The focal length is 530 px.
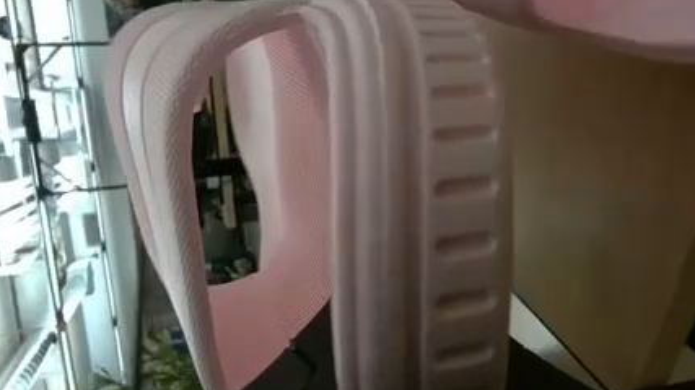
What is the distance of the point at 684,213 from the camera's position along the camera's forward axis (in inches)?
5.31

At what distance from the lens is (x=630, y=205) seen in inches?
5.86

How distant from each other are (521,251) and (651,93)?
0.242 feet

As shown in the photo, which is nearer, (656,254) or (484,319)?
(484,319)

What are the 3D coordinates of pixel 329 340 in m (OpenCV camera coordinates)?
(-0.003, 0.021, 0.076)

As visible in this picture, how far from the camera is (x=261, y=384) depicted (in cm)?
6.4

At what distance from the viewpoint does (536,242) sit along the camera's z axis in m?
0.19

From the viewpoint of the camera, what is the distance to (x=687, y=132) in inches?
5.20

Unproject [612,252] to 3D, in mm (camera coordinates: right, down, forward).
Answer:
(79, 17, 156)

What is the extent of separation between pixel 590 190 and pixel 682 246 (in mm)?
32

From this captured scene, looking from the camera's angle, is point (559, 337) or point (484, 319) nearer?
point (484, 319)

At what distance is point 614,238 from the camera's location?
155 millimetres

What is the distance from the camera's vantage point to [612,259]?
15.6 cm

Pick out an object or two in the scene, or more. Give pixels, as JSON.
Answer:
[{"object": "pink slide", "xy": [417, 241]}]

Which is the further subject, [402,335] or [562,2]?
[562,2]

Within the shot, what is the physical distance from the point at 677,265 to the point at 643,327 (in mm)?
23

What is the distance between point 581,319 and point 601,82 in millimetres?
75

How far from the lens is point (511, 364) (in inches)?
2.71
